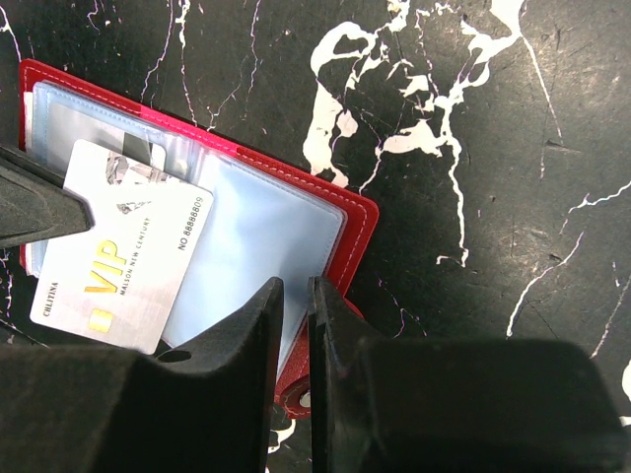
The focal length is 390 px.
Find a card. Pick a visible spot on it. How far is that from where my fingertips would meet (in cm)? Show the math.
Where the fingertips would meet: at (295, 284), depth: about 14.9 cm
Card: at (110, 280), depth: about 16.4 cm
Forward = object depth - fingertip depth = 16.4 - 14.9 = 1.5 cm
Right of the fingertips: about -7.9 cm
Down from the fingertips: about 0.0 cm
Total distance = sqrt(forward^2 + right^2 + down^2) = sqrt(1.5^2 + (-7.9)^2 + 0.0^2) = 8.0 cm
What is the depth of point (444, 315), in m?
0.146
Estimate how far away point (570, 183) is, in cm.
11.9
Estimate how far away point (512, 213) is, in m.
0.127
